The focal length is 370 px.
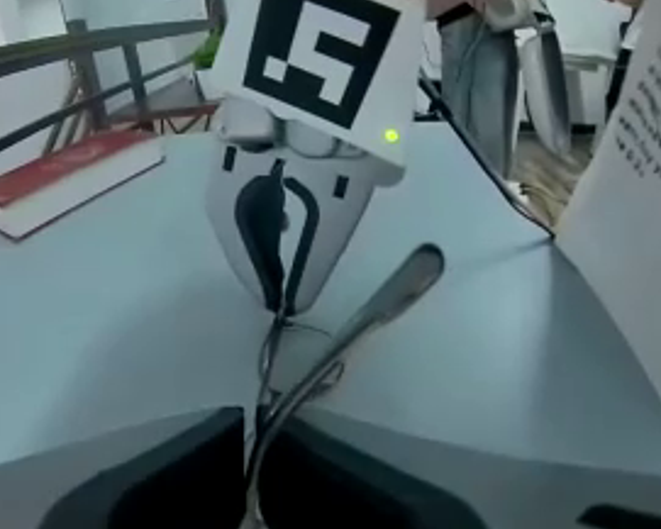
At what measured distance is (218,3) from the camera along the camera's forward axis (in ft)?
8.53

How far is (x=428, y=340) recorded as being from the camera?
0.27m

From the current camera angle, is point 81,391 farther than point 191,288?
No

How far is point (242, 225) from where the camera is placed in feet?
0.71

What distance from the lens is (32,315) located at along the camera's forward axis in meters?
0.26

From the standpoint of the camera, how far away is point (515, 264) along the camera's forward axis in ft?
1.11

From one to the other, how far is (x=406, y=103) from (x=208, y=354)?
0.668 ft

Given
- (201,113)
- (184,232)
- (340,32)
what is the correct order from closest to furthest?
(340,32), (184,232), (201,113)

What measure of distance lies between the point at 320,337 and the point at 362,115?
0.17 meters

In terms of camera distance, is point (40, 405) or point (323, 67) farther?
point (40, 405)

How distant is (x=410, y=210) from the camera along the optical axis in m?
0.41

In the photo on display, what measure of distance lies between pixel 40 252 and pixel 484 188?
1.801 ft

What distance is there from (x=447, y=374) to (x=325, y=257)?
11.2 centimetres

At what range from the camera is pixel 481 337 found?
0.27m

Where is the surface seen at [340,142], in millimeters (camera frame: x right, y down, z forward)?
(6, -60, 178)

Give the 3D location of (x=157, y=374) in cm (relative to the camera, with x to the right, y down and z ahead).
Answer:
(-11.5, 7.8, 22.8)

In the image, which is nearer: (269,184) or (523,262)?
(269,184)

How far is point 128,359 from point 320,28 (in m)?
0.24

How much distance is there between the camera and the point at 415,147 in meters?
0.57

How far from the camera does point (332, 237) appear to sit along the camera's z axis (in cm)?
21.3

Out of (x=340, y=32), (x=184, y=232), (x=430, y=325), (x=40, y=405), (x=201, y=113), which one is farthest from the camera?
(x=201, y=113)

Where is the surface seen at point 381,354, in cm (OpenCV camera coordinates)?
(3.6, 6.2, 25.5)

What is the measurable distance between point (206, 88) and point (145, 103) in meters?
0.31
